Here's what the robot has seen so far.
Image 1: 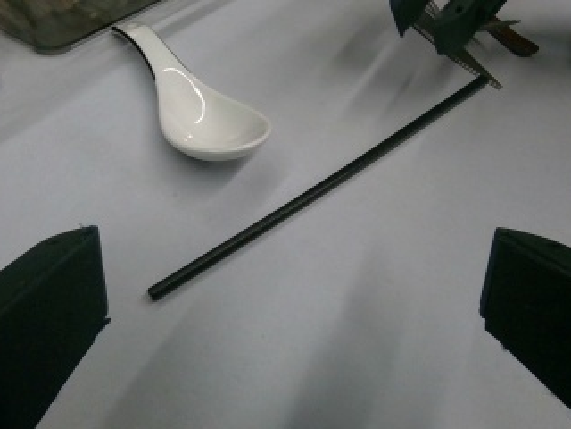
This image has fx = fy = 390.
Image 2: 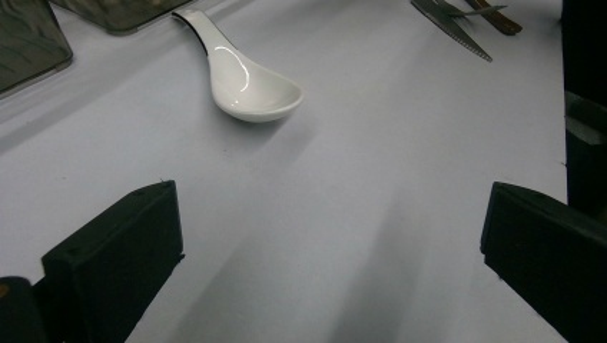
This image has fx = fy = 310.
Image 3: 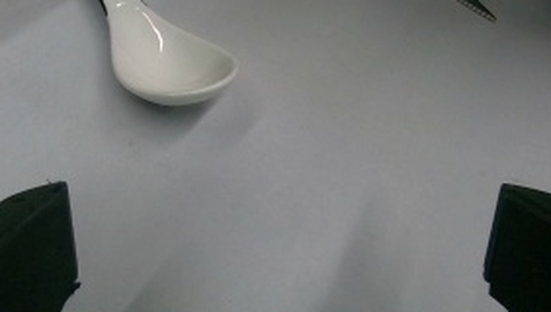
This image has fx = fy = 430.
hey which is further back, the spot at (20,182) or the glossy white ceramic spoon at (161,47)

glossy white ceramic spoon at (161,47)

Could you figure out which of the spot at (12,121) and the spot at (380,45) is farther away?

spot at (380,45)

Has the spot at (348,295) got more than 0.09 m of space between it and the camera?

yes

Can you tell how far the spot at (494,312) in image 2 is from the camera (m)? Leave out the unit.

0.12

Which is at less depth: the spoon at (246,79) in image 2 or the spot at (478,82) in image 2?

spoon at (246,79) in image 2

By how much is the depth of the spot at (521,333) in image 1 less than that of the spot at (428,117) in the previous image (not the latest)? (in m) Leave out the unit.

0.11

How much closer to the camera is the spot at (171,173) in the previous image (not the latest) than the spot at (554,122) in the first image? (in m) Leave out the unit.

0.10

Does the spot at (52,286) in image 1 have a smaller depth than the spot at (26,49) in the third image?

yes

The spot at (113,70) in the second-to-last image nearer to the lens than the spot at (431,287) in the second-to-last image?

no

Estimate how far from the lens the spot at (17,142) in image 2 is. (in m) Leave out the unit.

0.14

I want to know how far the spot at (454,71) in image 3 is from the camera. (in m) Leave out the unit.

0.22

